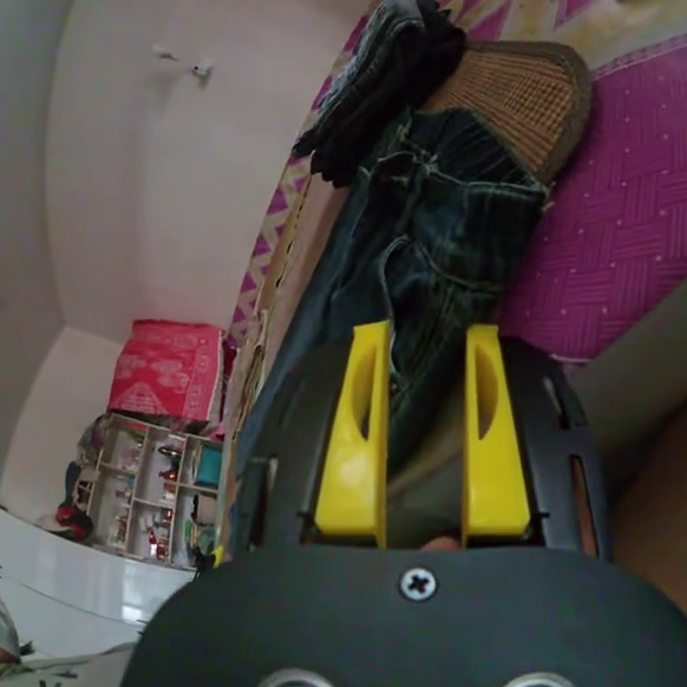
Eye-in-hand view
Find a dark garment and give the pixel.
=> column 383, row 76
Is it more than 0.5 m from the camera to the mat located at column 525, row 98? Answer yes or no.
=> No
